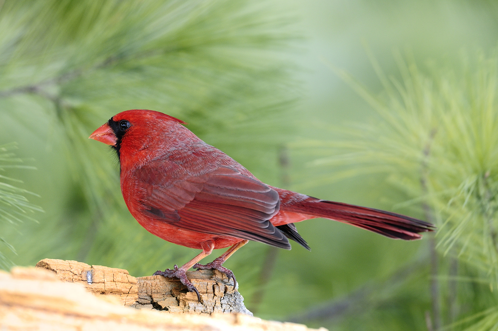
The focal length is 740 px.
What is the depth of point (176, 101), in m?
0.566
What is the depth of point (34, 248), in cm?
54.9
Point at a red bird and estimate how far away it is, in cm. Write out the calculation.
Location: (216, 194)
Endpoints: (89, 136), (421, 236)
Size in pixels = sqrt((421 - 89)^2 + (236 - 136)^2) = 347 px
Real size: about 21.0 cm
Distance = focal length * real size / size in pixels = 740 * 21.0 / 347 = 44.8 cm
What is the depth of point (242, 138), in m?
0.602
